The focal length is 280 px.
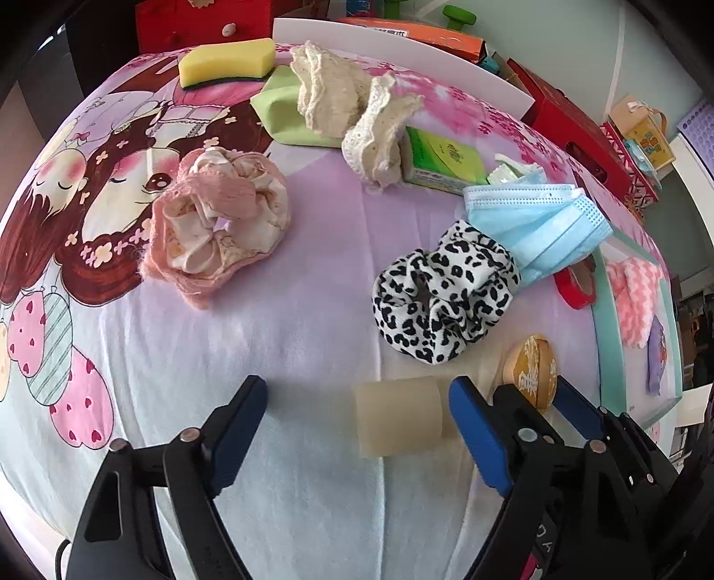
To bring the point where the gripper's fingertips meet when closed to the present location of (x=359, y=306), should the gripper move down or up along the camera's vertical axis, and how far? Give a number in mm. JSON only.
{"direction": "up", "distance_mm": 35}

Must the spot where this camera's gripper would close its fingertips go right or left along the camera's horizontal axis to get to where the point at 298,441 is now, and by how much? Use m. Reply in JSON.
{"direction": "left", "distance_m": 0.026}

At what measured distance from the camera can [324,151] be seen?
0.543 ft

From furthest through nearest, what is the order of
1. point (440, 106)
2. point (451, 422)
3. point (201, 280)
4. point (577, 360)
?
1. point (440, 106)
2. point (577, 360)
3. point (451, 422)
4. point (201, 280)

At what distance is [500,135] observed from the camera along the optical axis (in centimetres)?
23.6

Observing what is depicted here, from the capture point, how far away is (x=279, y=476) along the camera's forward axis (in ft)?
0.34

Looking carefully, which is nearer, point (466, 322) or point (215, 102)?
point (466, 322)

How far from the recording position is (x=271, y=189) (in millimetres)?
123

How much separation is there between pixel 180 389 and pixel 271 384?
0.151 ft

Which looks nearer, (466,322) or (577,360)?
(466,322)

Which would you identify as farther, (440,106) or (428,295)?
(440,106)

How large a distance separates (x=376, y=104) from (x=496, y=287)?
109 mm

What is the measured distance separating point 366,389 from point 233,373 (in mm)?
61

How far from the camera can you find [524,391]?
12.6cm

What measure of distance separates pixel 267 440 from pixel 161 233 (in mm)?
103

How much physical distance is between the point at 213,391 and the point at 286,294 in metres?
0.06

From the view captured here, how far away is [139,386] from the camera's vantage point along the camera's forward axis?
10.1 cm

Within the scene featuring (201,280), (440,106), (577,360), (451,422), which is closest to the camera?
(201,280)

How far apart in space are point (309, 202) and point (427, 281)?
0.08 meters

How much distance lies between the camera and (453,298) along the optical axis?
115 millimetres

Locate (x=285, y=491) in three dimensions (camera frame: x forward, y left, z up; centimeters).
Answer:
(10.3, 3.3, -8.5)

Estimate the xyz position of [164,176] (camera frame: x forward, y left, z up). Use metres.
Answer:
(0.135, 0.128, 0.088)

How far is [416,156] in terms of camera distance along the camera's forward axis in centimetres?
16.0

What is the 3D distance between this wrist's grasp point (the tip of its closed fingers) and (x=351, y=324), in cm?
2.7

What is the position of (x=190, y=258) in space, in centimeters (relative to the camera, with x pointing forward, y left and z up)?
(10.1, 7.1, 2.1)

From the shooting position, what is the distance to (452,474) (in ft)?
0.40

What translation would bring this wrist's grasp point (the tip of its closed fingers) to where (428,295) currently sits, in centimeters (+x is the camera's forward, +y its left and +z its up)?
(0.2, -3.6, 4.0)
